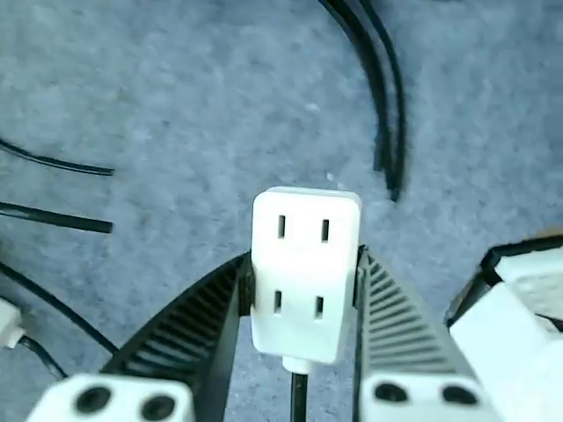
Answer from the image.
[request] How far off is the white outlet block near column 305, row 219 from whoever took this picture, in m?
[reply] 0.117 m
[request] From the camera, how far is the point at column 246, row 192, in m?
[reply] 0.212 m
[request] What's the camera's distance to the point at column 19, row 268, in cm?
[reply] 23.6 cm
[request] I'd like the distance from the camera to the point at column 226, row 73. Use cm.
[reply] 18.8 cm
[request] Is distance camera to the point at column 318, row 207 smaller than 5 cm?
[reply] no
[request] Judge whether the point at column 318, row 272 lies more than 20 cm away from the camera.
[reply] no
